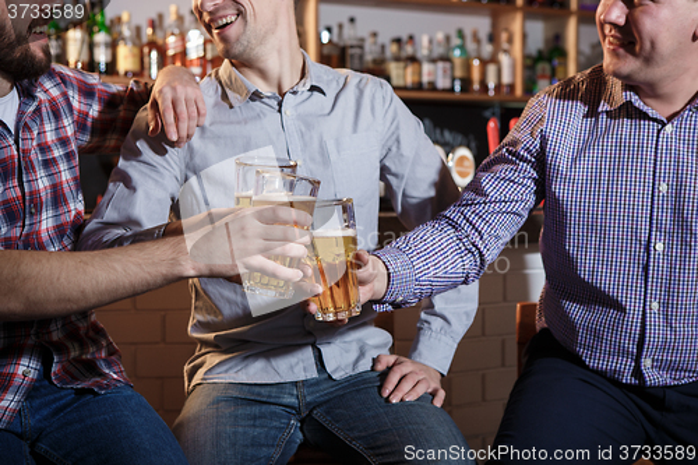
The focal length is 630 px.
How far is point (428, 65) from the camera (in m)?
3.336
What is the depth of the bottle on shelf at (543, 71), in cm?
361.6
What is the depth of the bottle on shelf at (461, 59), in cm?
344.3
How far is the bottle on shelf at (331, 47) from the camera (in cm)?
317.4
